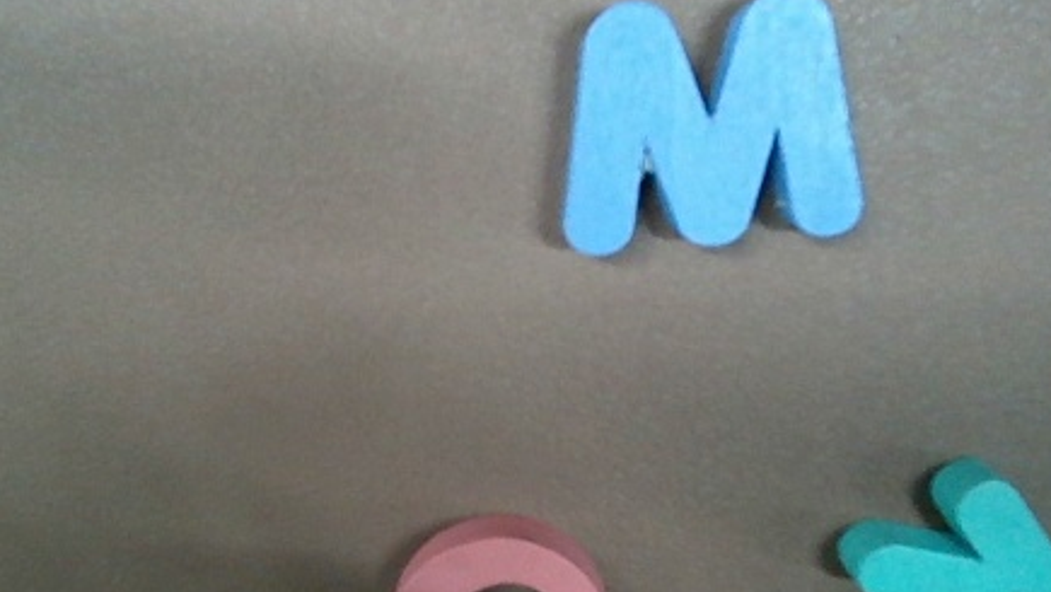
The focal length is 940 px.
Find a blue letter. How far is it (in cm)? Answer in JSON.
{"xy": [779, 95], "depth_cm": 11.7}
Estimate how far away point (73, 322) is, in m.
0.133
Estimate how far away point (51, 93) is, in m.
0.125
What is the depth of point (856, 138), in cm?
12.5
